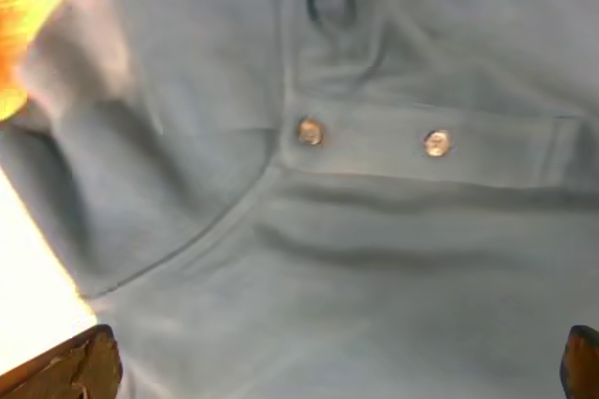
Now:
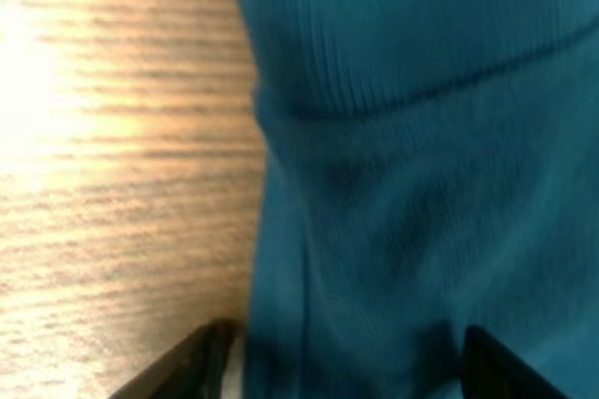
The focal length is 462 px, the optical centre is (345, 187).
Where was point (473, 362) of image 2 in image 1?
on the gripper
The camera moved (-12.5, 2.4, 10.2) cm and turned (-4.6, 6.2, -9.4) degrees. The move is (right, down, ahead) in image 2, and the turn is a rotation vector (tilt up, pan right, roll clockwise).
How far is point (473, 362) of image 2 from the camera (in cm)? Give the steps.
In image 1: it moves with the camera, so can't triangulate
Depth by eye ~ 8.7 cm
